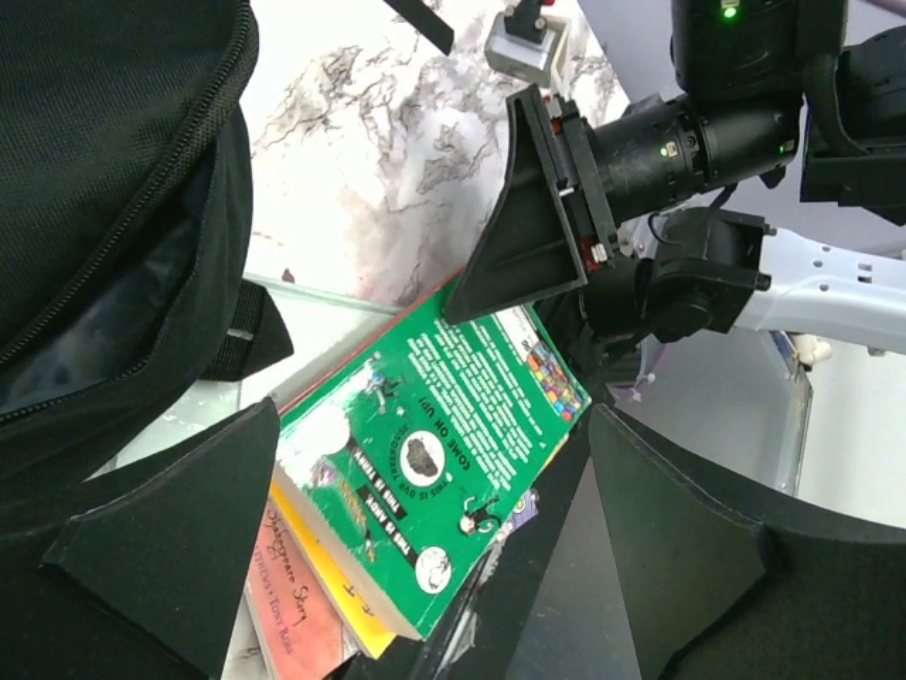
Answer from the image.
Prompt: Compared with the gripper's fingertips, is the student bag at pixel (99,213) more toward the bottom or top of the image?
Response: Top

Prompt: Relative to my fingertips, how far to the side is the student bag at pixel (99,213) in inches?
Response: 3.7 in to the left

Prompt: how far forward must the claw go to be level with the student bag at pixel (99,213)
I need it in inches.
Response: 1.9 in

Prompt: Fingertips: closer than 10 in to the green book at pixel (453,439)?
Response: Yes

